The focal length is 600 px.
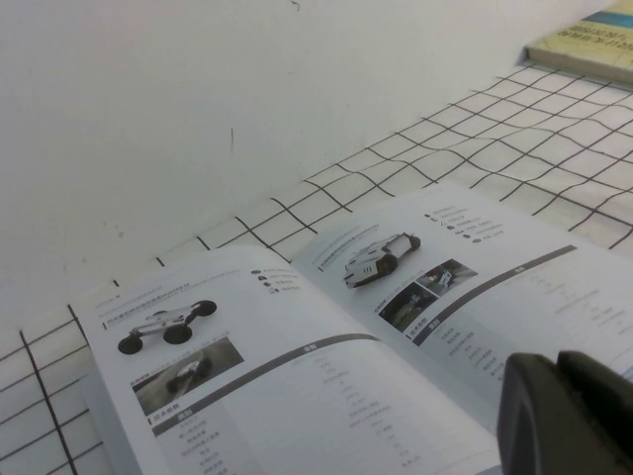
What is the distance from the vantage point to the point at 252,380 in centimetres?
39.0

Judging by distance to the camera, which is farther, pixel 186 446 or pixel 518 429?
pixel 186 446

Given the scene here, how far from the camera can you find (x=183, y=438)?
0.363 meters

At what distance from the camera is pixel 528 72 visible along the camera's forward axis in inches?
32.39

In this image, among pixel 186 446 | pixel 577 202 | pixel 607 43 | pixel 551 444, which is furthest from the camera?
pixel 607 43

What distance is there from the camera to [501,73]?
30.98 inches

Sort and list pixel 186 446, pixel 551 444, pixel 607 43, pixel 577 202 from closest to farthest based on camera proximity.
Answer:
pixel 551 444, pixel 186 446, pixel 577 202, pixel 607 43

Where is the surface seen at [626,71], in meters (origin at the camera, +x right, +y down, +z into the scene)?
(0.378, -0.210, 0.725)

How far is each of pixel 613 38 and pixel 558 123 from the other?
0.200 m

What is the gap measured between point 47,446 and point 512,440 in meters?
0.439

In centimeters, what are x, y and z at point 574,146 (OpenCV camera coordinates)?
(28.3, -10.7, 65.2)

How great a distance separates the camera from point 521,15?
2.474 feet

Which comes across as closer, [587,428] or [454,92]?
[587,428]

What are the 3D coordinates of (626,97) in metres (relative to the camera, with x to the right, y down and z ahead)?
(0.373, -0.176, 0.715)

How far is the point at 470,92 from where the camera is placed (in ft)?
2.530

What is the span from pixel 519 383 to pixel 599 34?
0.855 meters

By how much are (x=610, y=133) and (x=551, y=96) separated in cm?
11.8

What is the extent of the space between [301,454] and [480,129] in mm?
511

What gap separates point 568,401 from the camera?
0.090m

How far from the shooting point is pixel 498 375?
39.6cm

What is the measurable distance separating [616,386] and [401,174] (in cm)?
59.6

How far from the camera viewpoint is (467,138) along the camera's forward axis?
2.347 feet

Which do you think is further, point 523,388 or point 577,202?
point 577,202
